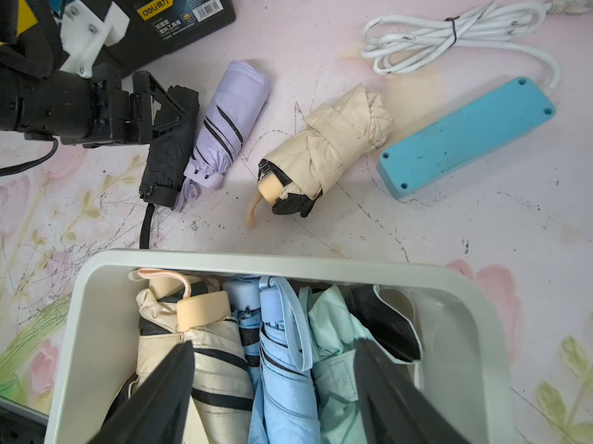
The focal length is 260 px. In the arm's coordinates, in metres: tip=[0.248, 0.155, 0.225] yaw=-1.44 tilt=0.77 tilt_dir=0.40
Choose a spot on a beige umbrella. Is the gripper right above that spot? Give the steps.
Beige umbrella: at (332, 143)
Spot straight below the gripper: (305, 322)
Gap right in the image ≈ 0.026 m
Gap up in the image ≈ 0.158 m
Image right, in the arm's axes = (cos(yaw), sin(yaw)) = (cos(-1.44), sin(-1.44)) = (0.130, -0.991)
Image up, in the arm's axes = (-sin(yaw), cos(yaw)) = (0.991, 0.130)
Move = gap right · image right + gap up · image up = 0.026 · (0.130, -0.991) + 0.158 · (0.991, 0.130) = (0.160, -0.005) m
New position = tip + move = (0.248, 0.155) + (0.160, -0.005) = (0.408, 0.150) m
Distance to move = √(0.160² + (-0.005)²) = 0.160 m
Lined up (within 0.02 m)? 0.160 ≥ 0.02, so no
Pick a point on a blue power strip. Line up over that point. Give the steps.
Blue power strip: at (465, 135)
Spot straight below the gripper: (305, 322)
Gap right in the image ≈ 0.157 m
Gap up in the image ≈ 0.162 m
Image right, in the arm's axes = (cos(yaw), sin(yaw)) = (cos(-1.44), sin(-1.44)) = (0.130, -0.991)
Image up, in the arm's axes = (-sin(yaw), cos(yaw)) = (0.991, 0.130)
Move = gap right · image right + gap up · image up = 0.157 · (0.130, -0.991) + 0.162 · (0.991, 0.130) = (0.181, -0.135) m
New position = tip + move = (0.248, 0.155) + (0.181, -0.135) = (0.429, 0.020) m
Distance to move = √(0.181² + (-0.135)²) = 0.226 m
Lined up already (within 0.02 m)? 0.226 ≥ 0.02, so no
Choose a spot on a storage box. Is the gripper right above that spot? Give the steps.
Storage box: at (265, 263)
Spot straight below the gripper: (305, 322)
Gap right in the image ≈ -0.021 m
Gap up in the image ≈ 0.037 m
Image right, in the arm's axes = (cos(yaw), sin(yaw)) = (cos(-1.44), sin(-1.44)) = (0.130, -0.991)
Image up, in the arm's axes = (-sin(yaw), cos(yaw)) = (0.991, 0.130)
Move = gap right · image right + gap up · image up = -0.021 · (0.130, -0.991) + 0.037 · (0.991, 0.130) = (0.034, 0.026) m
New position = tip + move = (0.248, 0.155) + (0.034, 0.026) = (0.282, 0.181) m
Distance to move = √(0.034² + 0.026²) = 0.043 m
Lined up (within 0.02 m)? 0.043 ≥ 0.02, so no
